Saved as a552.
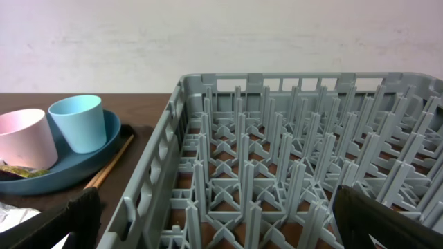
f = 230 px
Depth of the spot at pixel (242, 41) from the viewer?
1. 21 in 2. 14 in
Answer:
1
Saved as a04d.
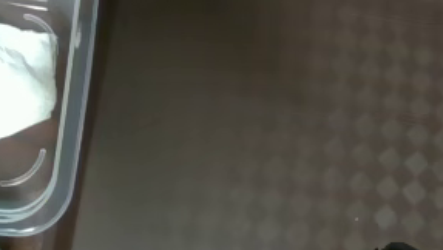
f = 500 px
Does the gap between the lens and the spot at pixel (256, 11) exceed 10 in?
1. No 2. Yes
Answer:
2
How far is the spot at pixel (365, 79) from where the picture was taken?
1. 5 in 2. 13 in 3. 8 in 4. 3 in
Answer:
2
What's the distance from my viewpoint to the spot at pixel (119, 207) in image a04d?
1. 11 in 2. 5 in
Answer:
1
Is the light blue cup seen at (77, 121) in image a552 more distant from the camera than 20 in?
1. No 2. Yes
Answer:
1
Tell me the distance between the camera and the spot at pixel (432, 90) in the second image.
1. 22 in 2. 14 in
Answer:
2
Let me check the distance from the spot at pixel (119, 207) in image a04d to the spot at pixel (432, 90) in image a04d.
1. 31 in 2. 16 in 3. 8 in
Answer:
3
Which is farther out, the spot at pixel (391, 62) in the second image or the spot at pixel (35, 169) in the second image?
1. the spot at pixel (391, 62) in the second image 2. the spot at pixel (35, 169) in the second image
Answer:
1
